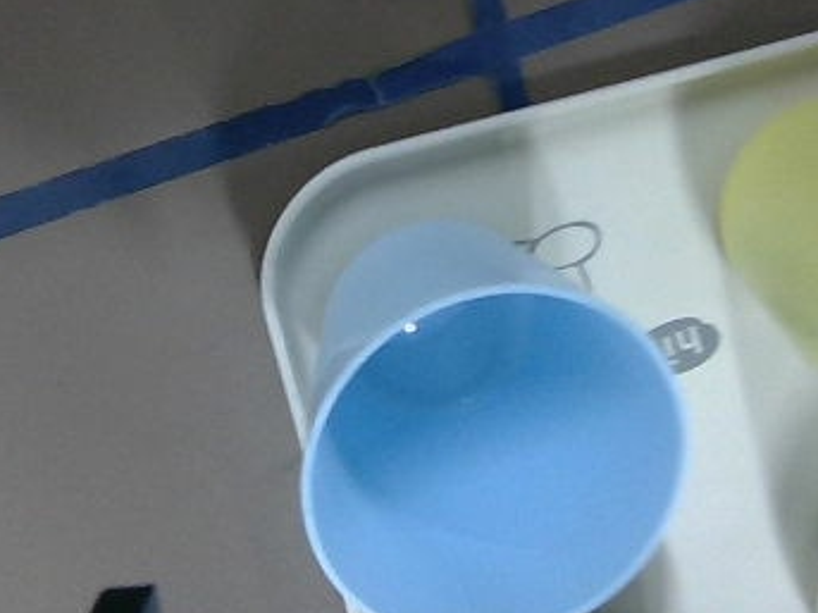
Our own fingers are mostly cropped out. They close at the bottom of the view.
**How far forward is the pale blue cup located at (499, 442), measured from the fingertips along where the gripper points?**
0.102 m.

